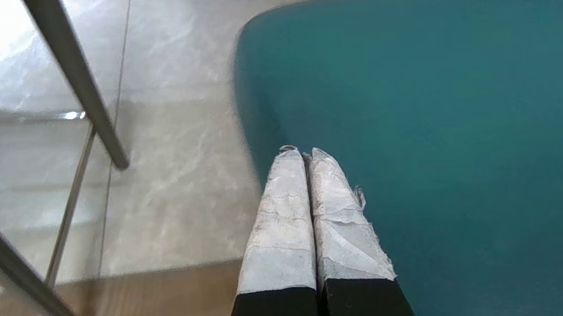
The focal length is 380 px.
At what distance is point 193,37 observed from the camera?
134.7cm

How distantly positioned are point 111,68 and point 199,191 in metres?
0.585

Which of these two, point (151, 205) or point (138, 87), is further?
point (138, 87)

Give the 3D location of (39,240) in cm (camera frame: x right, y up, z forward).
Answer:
(-52.4, -17.8, 78.4)

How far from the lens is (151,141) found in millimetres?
1005

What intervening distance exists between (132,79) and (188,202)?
0.517m

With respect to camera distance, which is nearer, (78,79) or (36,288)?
(36,288)

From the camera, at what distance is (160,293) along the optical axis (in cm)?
73.2

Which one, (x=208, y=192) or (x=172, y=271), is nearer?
(x=172, y=271)

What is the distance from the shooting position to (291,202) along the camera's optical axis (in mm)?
106

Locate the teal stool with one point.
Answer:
[478, 141]

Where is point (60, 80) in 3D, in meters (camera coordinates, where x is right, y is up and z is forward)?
(-0.679, 0.238, 1.147)

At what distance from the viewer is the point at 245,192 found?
91.6 cm

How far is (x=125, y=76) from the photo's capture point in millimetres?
1180

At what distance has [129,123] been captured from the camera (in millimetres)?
1042

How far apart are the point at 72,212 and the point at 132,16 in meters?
0.964

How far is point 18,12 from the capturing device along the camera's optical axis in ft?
4.513

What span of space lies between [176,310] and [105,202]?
0.323 m
